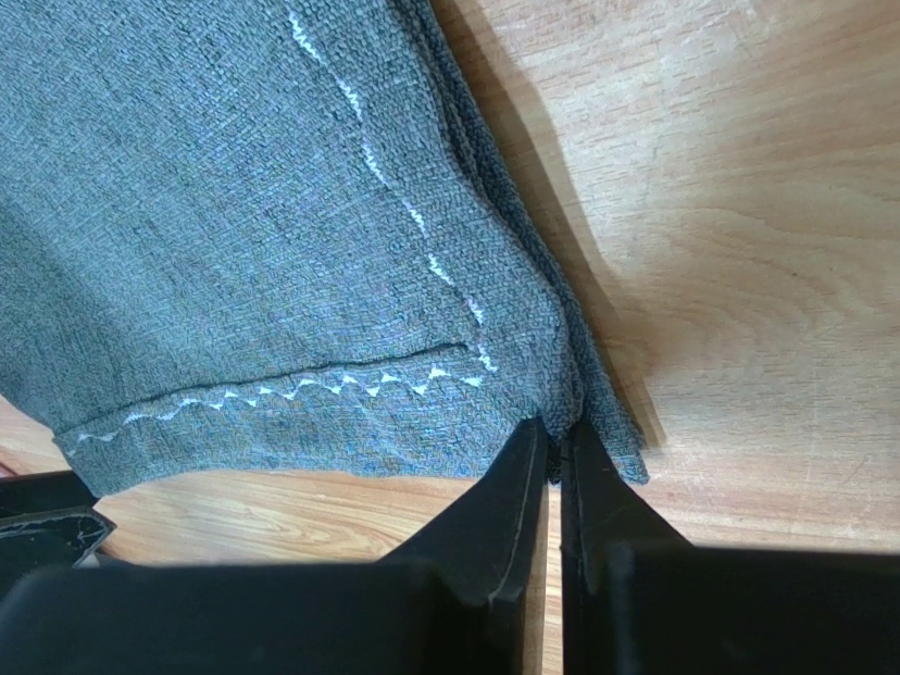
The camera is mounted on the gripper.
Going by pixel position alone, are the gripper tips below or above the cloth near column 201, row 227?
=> below
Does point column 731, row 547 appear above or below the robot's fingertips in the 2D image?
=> below
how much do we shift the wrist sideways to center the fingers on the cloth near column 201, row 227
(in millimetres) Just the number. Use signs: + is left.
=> 88
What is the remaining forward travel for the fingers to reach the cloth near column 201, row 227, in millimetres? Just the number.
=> 55
